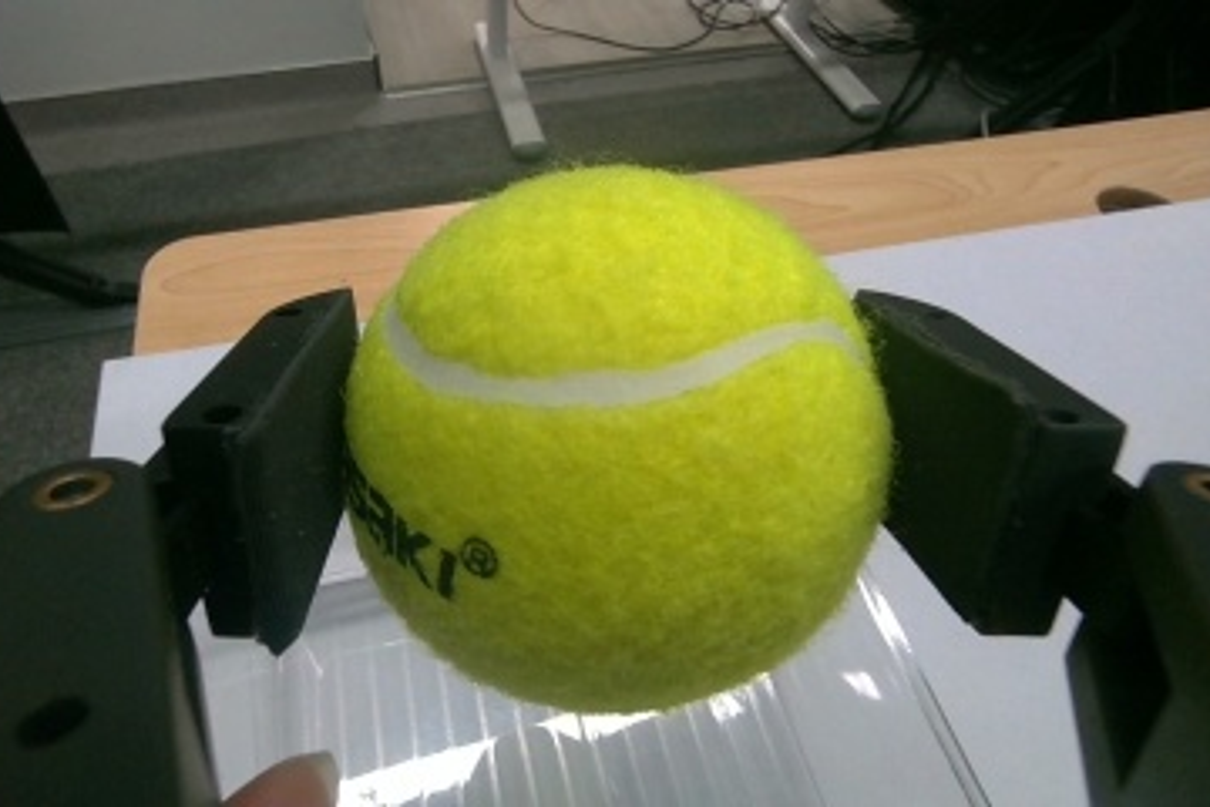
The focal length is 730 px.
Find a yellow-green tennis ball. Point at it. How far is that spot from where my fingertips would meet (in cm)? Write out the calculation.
Where the fingertips would meet: pixel (586, 372), depth ~ 10.8 cm
Yellow-green tennis ball: pixel (620, 428), depth ~ 7.6 cm
Forward = object depth - fingertip depth = 7.6 - 10.8 = -3.2 cm
Right of the fingertips ~ 0.2 cm
Down from the fingertips ~ 0.7 cm
Distance = sqrt(forward**2 + right**2 + down**2) = sqrt((-3.2)**2 + 0.2**2 + 0.7**2) = 3.3 cm
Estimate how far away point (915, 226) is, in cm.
40.6
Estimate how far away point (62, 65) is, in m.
1.54
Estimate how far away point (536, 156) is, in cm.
153.4
